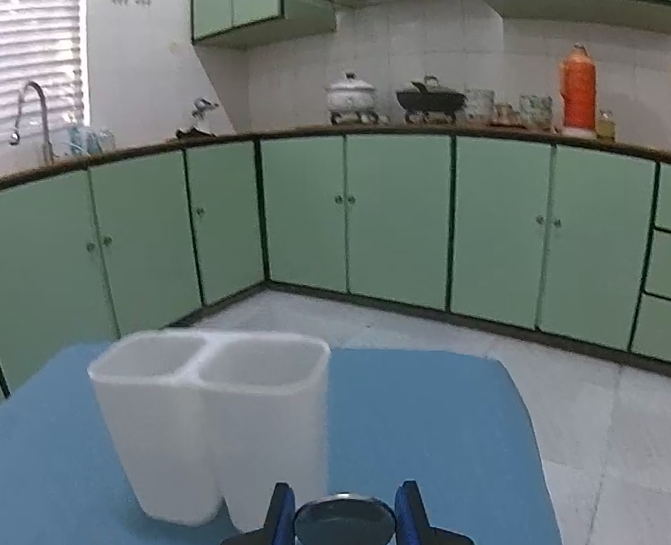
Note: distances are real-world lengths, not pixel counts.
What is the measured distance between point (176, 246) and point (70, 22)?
126.2 centimetres

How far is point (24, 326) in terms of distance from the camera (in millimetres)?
1328

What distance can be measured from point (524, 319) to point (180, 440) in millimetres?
1632

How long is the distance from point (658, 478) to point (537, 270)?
862 millimetres

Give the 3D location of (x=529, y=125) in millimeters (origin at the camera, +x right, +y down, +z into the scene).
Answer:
(689, -563, 1591)

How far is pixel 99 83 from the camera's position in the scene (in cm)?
196.4

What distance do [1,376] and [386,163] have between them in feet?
5.224

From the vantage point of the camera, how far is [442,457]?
35.8 centimetres

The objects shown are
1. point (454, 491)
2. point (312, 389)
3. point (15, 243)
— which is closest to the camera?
point (312, 389)

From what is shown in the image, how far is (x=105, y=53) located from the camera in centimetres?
196.1

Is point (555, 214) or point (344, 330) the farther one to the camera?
point (344, 330)

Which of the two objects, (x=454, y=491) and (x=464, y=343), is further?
(x=464, y=343)

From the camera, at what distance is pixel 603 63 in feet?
5.617

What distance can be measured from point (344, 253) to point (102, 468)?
1.765m

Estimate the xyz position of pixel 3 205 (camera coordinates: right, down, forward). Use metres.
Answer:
(-1.027, -0.271, 1.230)

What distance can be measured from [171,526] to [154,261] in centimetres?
160.6

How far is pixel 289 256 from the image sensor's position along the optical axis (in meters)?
2.266

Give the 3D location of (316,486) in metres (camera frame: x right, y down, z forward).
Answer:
(-0.012, 0.134, 0.279)

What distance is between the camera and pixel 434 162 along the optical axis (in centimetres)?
173.9

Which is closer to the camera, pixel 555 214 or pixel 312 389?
pixel 312 389

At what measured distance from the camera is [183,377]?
25.9cm

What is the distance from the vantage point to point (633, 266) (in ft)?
4.604

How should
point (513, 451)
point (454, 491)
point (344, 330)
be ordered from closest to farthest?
1. point (454, 491)
2. point (513, 451)
3. point (344, 330)
